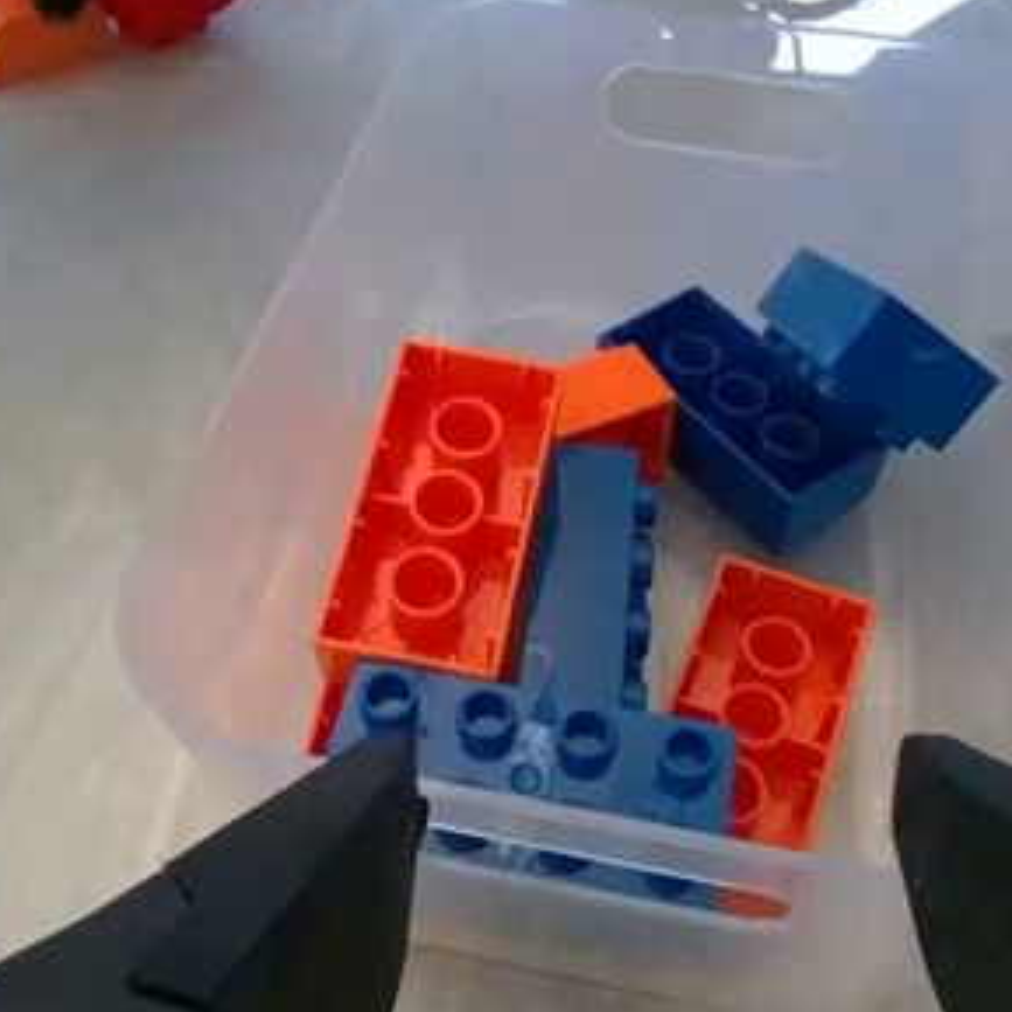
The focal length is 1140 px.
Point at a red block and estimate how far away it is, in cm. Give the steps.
Location: (779, 642)
Opposite edges: (676, 679), (840, 728)
Size in pixels = √((840 − 676)² + (728 − 679)²) = 171 px
Real size ≈ 3.2 cm
Depth = focal length × real size / size in pixels = 1140 × 3.2 / 171 = 21.3 cm
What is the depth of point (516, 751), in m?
0.18
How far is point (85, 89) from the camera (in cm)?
37.5
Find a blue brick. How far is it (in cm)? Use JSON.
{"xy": [625, 761], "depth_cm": 17.8}
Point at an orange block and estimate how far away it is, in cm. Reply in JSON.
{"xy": [15, 47], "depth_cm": 37.0}
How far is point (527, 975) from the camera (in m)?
0.21
